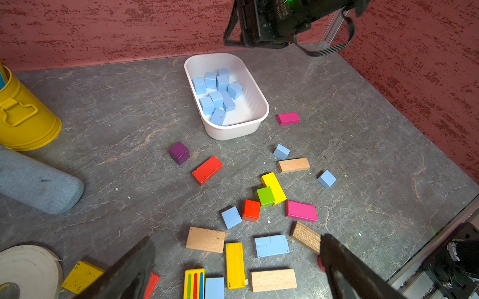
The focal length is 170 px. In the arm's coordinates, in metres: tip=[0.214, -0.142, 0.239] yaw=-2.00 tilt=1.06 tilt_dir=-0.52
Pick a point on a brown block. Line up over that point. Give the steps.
Brown block: at (207, 240)
Going straight down, the gripper lands at: (216, 258)
Gap right in the image ≈ -0.017 m
Gap up in the image ≈ 0.023 m
Image right, in the arm's axes = (cos(yaw), sin(yaw)) = (cos(-2.00), sin(-2.00)) = (-0.416, -0.909)
Image up, in the arm's axes = (-sin(yaw), cos(yaw)) = (0.909, -0.416)
Move = gap right × image right + gap up × image up = -0.017 × (-0.416, -0.909) + 0.023 × (0.909, -0.416) = (0.028, 0.006) m
Target = tip + move = (0.214, -0.142) + (0.028, 0.006) = (0.242, -0.136) m
Length of the move = √(0.028² + 0.006²) = 0.029 m
Already lined up (within 0.02 m)? 0.029 ≥ 0.02, so no
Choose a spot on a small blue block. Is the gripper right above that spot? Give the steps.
Small blue block: at (272, 245)
Going straight down, the gripper lands at: (216, 258)
Gap right in the image ≈ 0.097 m
Gap up in the image ≈ 0.018 m
Image right, in the arm's axes = (cos(yaw), sin(yaw)) = (cos(-2.00), sin(-2.00)) = (-0.416, -0.909)
Image up, in the arm's axes = (-sin(yaw), cos(yaw)) = (0.909, -0.416)
Move = gap right × image right + gap up × image up = 0.097 × (-0.416, -0.909) + 0.018 × (0.909, -0.416) = (-0.024, -0.096) m
Target = tip + move = (0.214, -0.142) + (-0.024, -0.096) = (0.190, -0.238) m
Length of the move = √((-0.024)² + (-0.096)²) = 0.099 m
Lined up (within 0.02 m)? 0.099 ≥ 0.02, so no
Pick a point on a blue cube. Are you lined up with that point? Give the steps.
Blue cube: at (326, 179)
Going straight down, the gripper lands at: (216, 258)
Gap right in the image ≈ 0.244 m
Gap up in the image ≈ 0.146 m
Image right, in the arm's axes = (cos(yaw), sin(yaw)) = (cos(-2.00), sin(-2.00)) = (-0.416, -0.909)
Image up, in the arm's axes = (-sin(yaw), cos(yaw)) = (0.909, -0.416)
Move = gap right × image right + gap up × image up = 0.244 × (-0.416, -0.909) + 0.146 × (0.909, -0.416) = (0.031, -0.283) m
Target = tip + move = (0.214, -0.142) + (0.031, -0.283) = (0.245, -0.425) m
Length of the move = √(0.031² + (-0.283)²) = 0.285 m
Lined up (within 0.02 m)? 0.285 ≥ 0.02, so no
